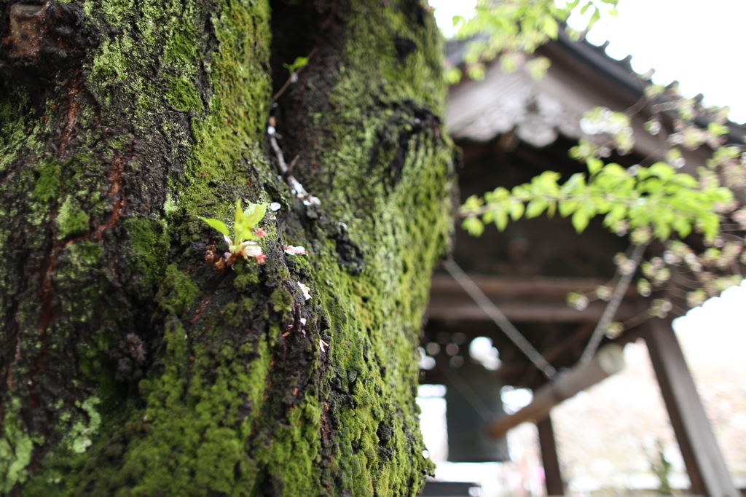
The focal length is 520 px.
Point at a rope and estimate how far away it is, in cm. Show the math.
Location: (499, 318)
Opposite edges: (445, 261), (554, 377)
Apparent size = sqrt((554 - 445)^2 + (377 - 261)^2) = 159 px
Actual size: about 148.9 cm
Distance from the camera = focal length * actual size / apparent size = 520 * 148.9 / 159 = 487.0 cm
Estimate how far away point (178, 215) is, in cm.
170.0
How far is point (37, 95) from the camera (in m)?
1.77
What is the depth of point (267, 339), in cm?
156.8
